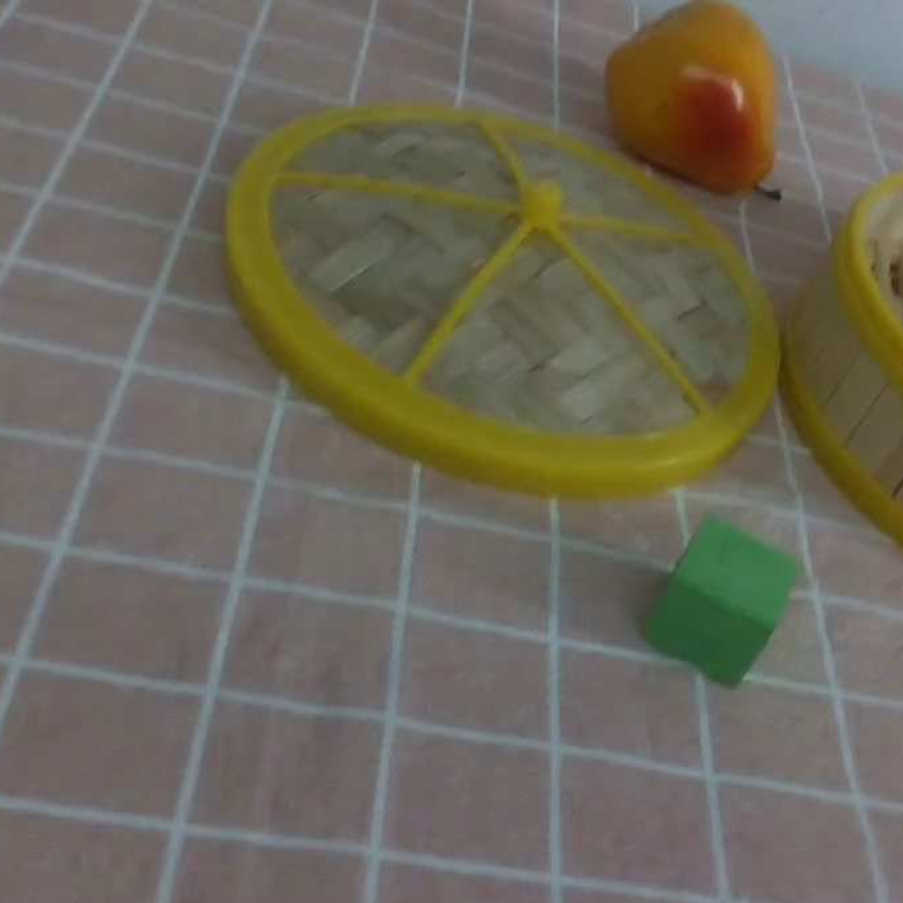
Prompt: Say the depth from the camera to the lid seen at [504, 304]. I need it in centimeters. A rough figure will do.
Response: 44 cm

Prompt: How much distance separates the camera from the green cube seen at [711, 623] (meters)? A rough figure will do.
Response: 0.37 m

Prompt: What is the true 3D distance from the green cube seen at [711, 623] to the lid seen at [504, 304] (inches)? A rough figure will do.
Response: 6 in

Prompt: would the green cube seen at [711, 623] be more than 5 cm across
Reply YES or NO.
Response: NO

